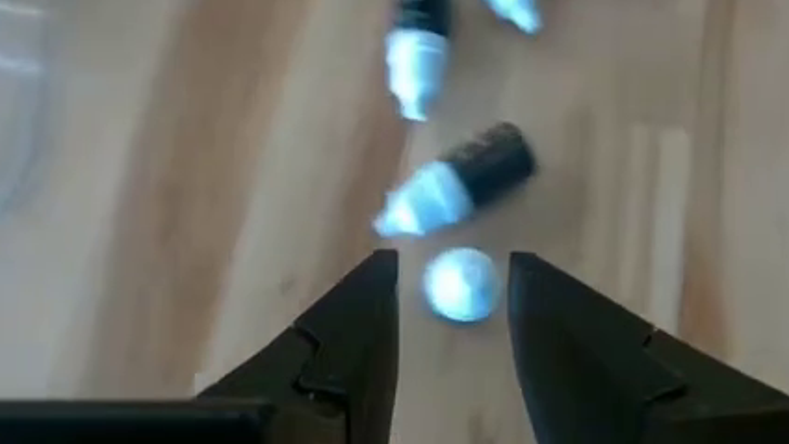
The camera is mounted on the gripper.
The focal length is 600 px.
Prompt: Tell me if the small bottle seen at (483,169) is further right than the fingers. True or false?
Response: True

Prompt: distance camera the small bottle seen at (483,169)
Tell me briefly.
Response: The small bottle seen at (483,169) is at a depth of 175 millimetres.

